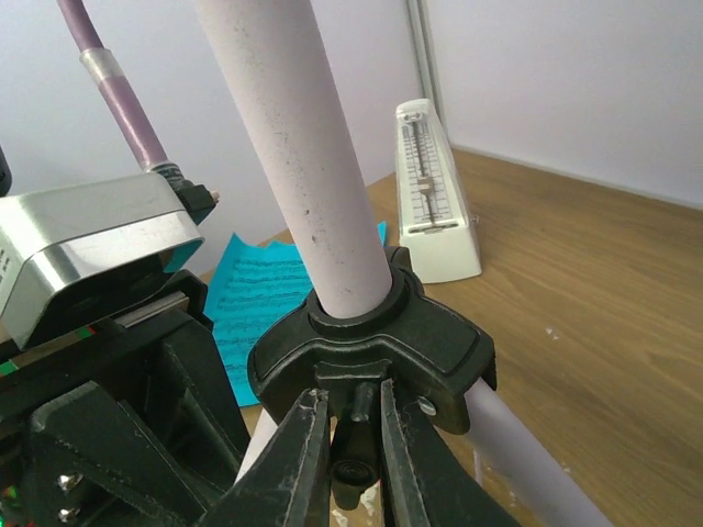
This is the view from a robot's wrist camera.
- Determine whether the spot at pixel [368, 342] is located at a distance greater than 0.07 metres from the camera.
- Yes.
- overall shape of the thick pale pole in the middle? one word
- Cylindrical
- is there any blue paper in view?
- Yes, behind the pole.
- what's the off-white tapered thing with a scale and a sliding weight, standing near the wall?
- It's a metronome.
